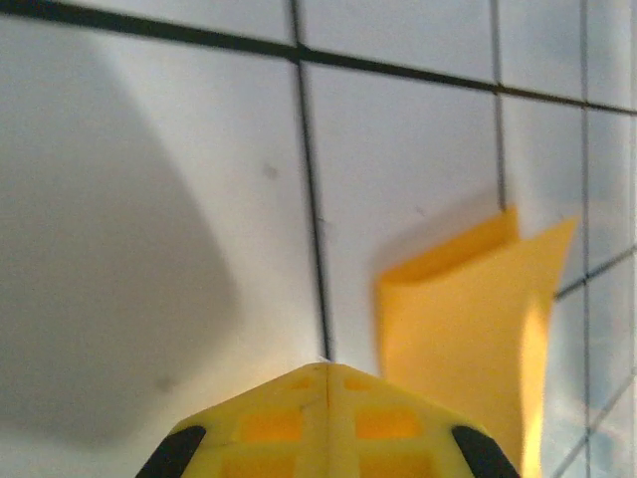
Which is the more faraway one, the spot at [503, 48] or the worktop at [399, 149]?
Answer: the spot at [503, 48]
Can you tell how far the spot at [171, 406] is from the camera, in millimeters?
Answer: about 79 millimeters
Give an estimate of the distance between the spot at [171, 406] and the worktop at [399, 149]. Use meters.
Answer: about 0.092 meters
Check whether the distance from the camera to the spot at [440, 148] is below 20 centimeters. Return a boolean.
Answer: true
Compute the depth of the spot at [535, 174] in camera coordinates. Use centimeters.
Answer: about 18.2 centimeters
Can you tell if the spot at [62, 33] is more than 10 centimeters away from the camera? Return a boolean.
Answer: false
